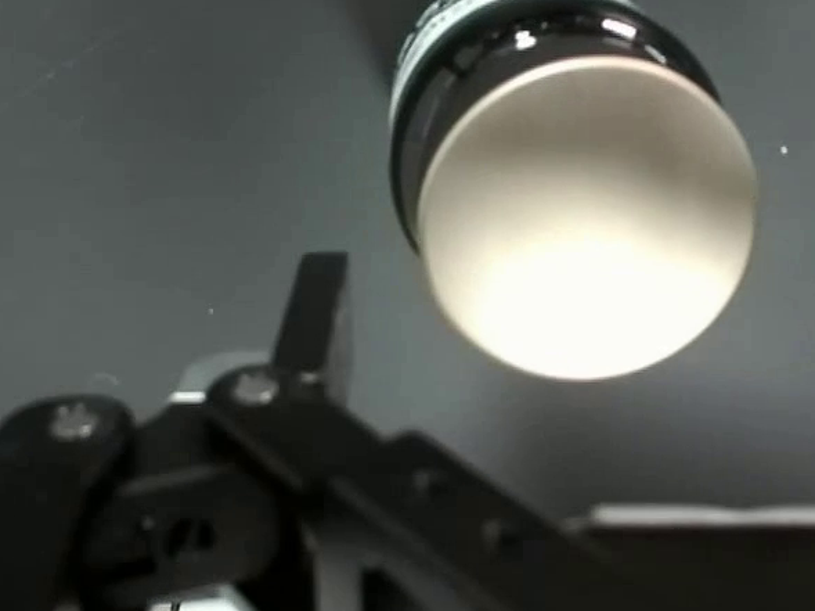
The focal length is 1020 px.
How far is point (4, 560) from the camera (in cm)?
8.8
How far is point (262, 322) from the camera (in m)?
0.29
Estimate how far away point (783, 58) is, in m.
0.27
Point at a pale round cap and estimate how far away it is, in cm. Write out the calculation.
Location: (587, 222)
Opposite edges: (419, 203), (752, 230)
Span in pixels = √((752 - 419)² + (230 - 203)²) = 334 px
Real span ≈ 5.2 cm
Distance = focal length × real span / span in pixels = 1020 × 5.2 / 334 = 15.9 cm
